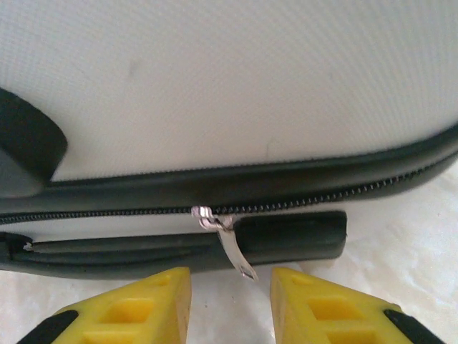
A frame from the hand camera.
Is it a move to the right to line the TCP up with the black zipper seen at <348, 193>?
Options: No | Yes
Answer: Yes
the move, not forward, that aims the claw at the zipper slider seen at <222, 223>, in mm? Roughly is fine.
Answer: Left: 3 millimetres; up: 19 millimetres.
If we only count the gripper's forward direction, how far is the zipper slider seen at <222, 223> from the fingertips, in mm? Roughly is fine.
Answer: 6 millimetres.
